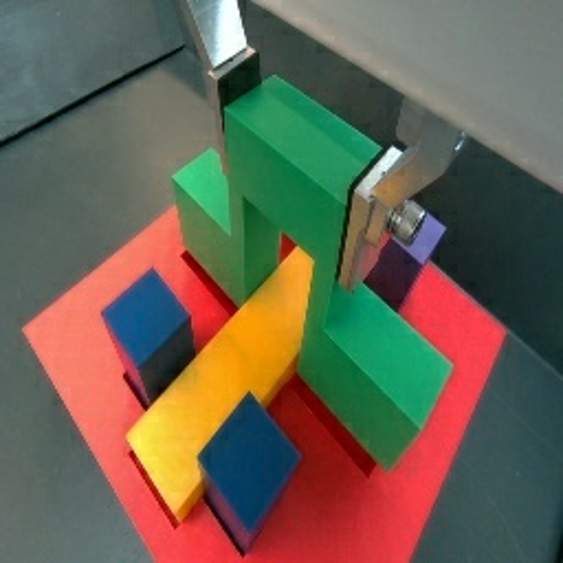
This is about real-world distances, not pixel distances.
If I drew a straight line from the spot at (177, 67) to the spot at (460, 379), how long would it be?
Around 417 mm.
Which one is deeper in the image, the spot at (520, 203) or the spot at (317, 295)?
The spot at (520, 203).
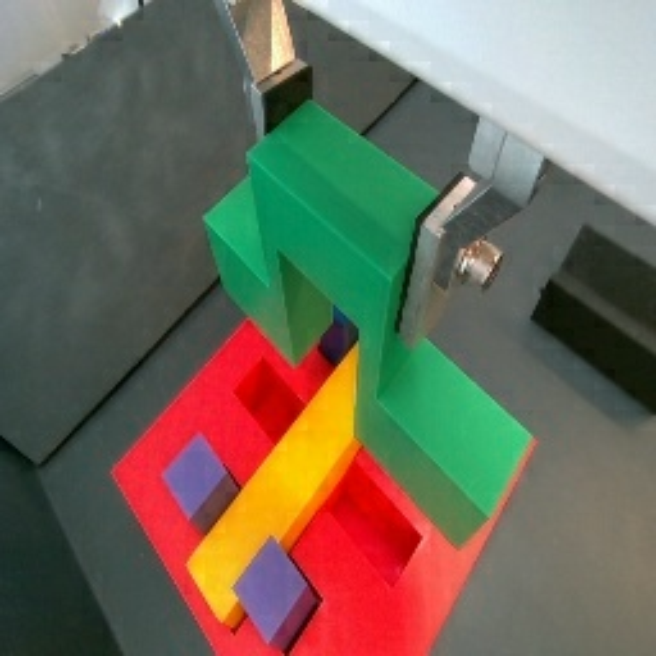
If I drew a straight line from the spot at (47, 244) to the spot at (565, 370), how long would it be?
Around 489 mm.
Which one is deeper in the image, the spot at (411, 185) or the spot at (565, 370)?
The spot at (565, 370).
